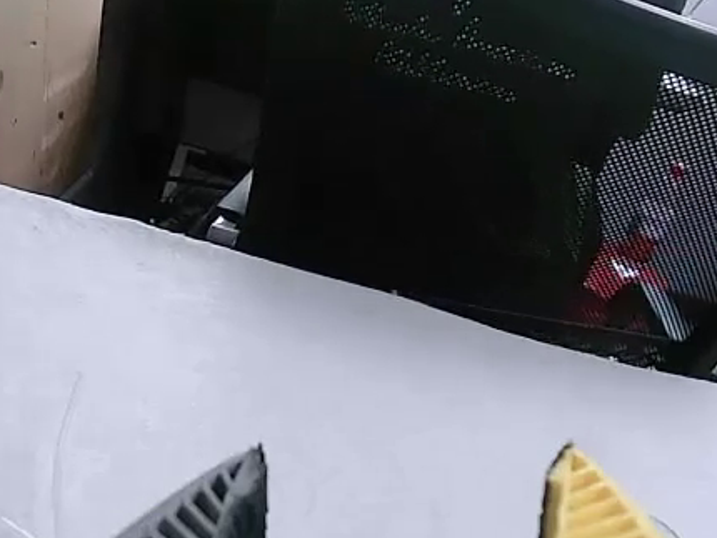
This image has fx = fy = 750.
The spot at pixel (556, 290) is at a depth of 71.0 centimeters.
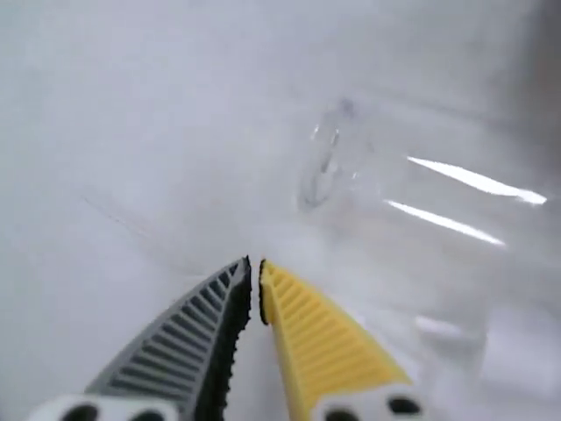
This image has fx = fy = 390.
The blurry loose bottle near (329, 161) is at a depth of 14.5 centimeters.
